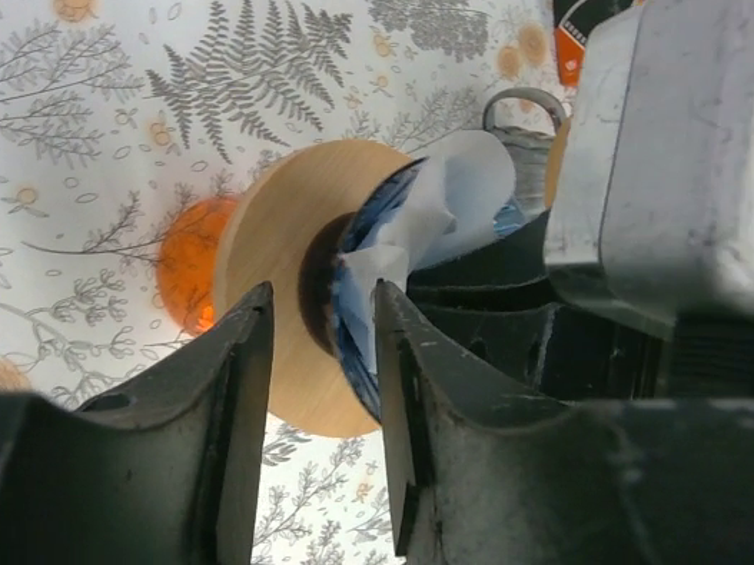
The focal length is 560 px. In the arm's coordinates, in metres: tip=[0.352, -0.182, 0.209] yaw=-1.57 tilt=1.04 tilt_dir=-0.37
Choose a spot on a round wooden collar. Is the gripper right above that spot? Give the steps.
Round wooden collar: at (316, 186)
Where the gripper would land: (141, 281)
Error right in the picture ≈ 0.030 m
Error up in the picture ≈ 0.039 m
Picture right, in the arm's axes = (cos(yaw), sin(yaw)) = (cos(-1.57), sin(-1.57)) = (0.001, -1.000)
Picture up, in the arm's axes = (-sin(yaw), cos(yaw)) = (1.000, 0.001)
Move = error right × picture right + error up × picture up = 0.030 × (0.001, -1.000) + 0.039 × (1.000, 0.001) = (0.039, -0.030) m
New position = tip + move = (0.352, -0.182) + (0.039, -0.030) = (0.391, -0.212) m
Length of the move = √(0.039² + (-0.030)²) = 0.049 m
Lined up (within 0.02 m)? 0.049 ≥ 0.02, so no
